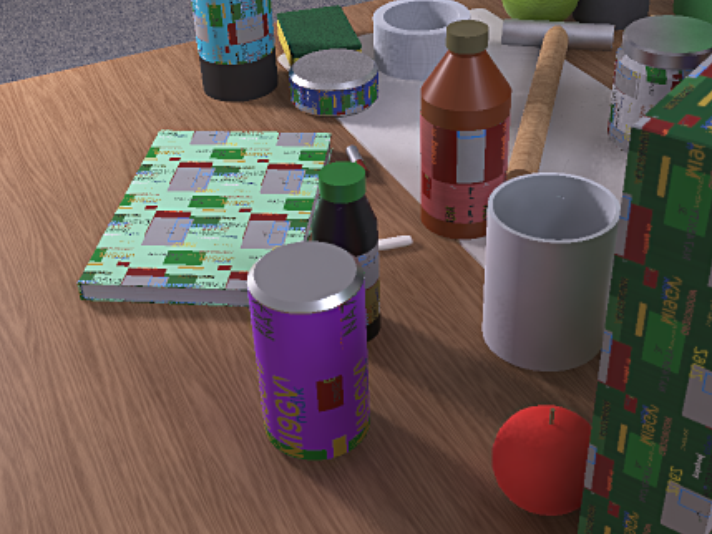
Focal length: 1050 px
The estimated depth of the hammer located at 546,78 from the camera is 97.4 centimetres.
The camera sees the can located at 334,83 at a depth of 96.3 centimetres.
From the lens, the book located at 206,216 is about 83.0 centimetres away.
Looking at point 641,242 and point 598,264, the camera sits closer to point 641,242.
